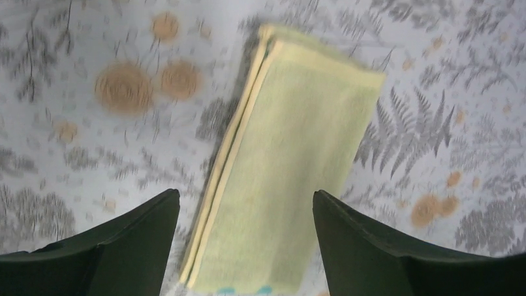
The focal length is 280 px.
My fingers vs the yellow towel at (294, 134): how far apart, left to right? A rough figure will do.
right 4 cm
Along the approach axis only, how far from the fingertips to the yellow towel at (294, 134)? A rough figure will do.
11 cm
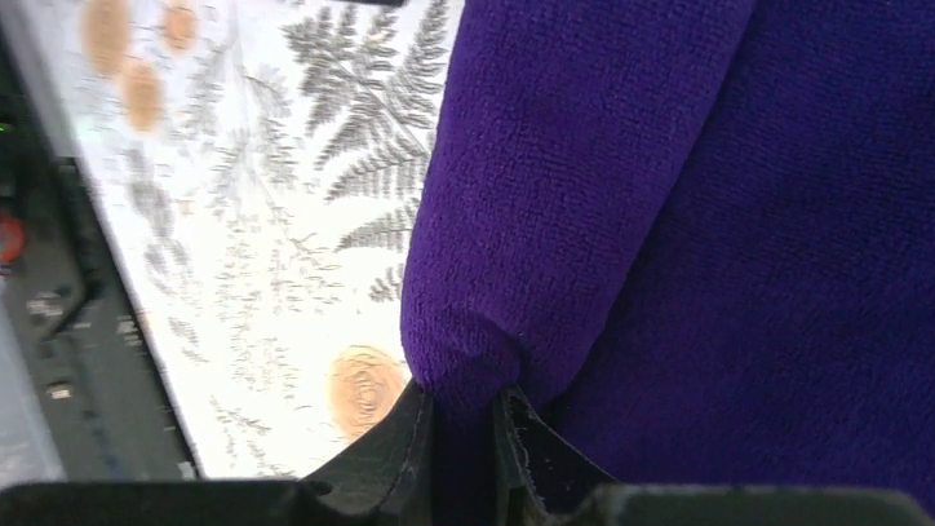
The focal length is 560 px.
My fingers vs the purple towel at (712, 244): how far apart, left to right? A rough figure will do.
right 6 cm
